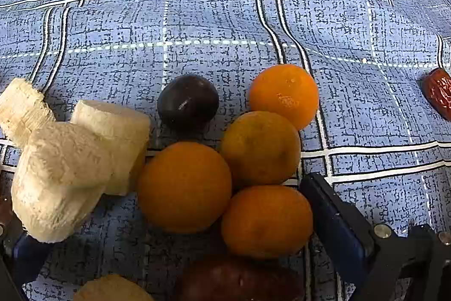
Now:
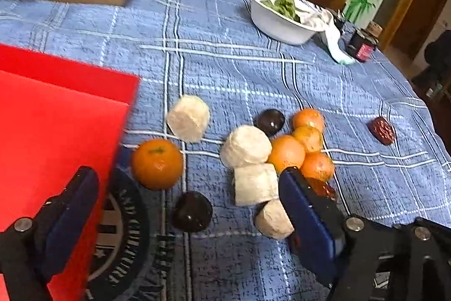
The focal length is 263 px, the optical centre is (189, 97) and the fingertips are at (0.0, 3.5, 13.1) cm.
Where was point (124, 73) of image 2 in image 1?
out of view
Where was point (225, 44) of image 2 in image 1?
out of view
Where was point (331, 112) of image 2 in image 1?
[351, 62]
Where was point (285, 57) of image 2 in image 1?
out of view
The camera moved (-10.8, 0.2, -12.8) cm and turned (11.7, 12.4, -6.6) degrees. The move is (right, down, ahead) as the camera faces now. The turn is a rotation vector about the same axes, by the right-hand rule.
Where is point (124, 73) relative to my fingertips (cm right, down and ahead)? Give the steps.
Same point in image 1: out of view, so can't triangulate
Depth ≈ 20.9 cm
Right of the camera = (x - centre x) * depth / focal length = (124 - 189) * 20.9 / 263 = -5.2 cm
Down from the camera = (y - centre y) * depth / focal length = (73 - 97) * 20.9 / 263 = -1.9 cm
From the fingertips = (right, down, depth) - fingertips = (-5.2, -1.9, 20.9) - (0.0, 3.5, 13.1) = (-5.2, -5.4, 7.8) cm
Between the fingers? no
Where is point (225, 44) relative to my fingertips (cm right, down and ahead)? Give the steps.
Same point in image 1: out of view, so can't triangulate
Depth ≈ 33.7 cm
Right of the camera ≈ 4.8 cm
Down from the camera ≈ -6.9 cm
From the fingertips = (right, down, depth) - fingertips = (4.8, -6.9, 33.7) - (0.0, 3.5, 13.1) = (4.8, -10.4, 20.6) cm
Between the fingers? no
